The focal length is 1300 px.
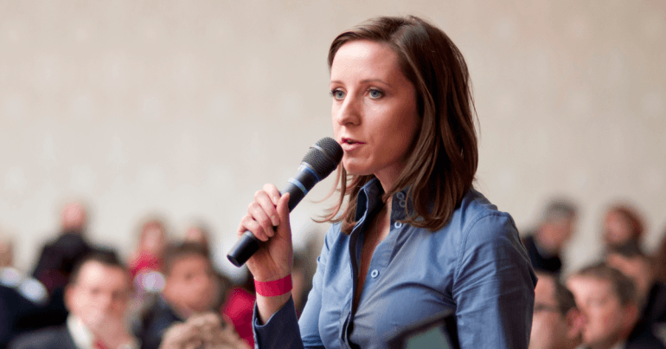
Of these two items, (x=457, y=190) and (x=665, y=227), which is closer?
(x=457, y=190)

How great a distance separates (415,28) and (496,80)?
456 inches

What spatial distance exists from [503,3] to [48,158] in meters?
5.26

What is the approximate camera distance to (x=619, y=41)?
13.6 metres

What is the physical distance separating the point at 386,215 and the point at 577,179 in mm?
11238

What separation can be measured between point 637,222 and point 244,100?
550 cm

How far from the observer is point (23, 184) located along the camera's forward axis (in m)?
14.3

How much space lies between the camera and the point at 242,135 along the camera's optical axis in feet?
46.6

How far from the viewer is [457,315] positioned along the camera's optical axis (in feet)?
6.57

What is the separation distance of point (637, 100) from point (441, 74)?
11732 mm

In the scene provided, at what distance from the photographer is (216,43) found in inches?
564

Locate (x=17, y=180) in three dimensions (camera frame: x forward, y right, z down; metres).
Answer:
(14.34, -3.47, 0.07)

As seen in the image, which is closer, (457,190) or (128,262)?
(457,190)

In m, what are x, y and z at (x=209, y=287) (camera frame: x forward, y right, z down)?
(6.73, -0.64, 0.58)

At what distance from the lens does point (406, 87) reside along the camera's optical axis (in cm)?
220

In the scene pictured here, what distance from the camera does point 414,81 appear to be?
2.21m

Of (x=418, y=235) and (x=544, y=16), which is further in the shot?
(x=544, y=16)

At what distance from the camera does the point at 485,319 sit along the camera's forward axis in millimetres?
1927

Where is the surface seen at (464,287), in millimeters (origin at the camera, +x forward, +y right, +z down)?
(1987, 201, 173)

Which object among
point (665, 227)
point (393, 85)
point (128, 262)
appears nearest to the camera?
point (393, 85)

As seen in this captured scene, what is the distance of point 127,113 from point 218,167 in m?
1.20

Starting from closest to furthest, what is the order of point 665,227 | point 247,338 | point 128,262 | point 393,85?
point 393,85 < point 247,338 < point 128,262 < point 665,227

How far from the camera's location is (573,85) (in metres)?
13.6
